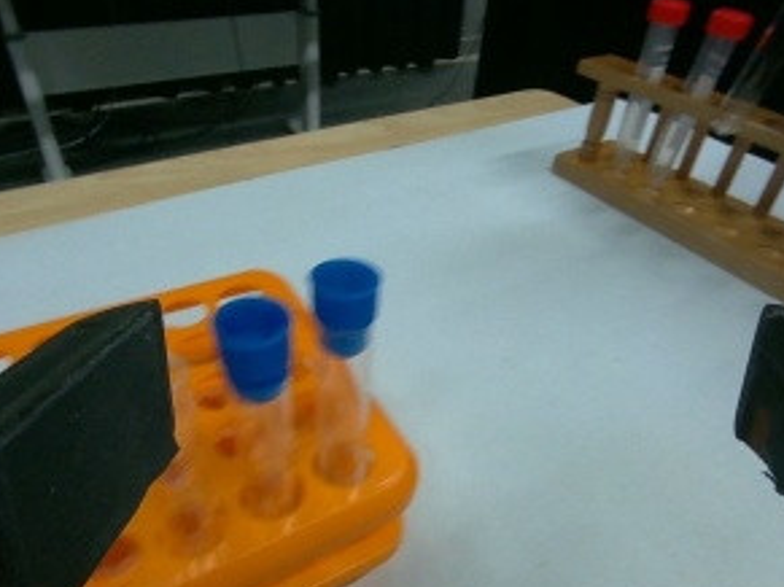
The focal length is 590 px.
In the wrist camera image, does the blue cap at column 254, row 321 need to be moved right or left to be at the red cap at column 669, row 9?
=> right
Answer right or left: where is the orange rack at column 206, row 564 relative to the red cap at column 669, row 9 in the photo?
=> left
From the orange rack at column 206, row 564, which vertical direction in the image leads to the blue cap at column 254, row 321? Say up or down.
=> up
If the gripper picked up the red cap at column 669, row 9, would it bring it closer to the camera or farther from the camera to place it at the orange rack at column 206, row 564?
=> closer
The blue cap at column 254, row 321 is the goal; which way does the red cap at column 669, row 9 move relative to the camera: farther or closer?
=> closer
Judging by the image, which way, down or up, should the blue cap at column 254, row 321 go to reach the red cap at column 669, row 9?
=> up
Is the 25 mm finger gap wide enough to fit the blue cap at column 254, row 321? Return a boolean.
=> true
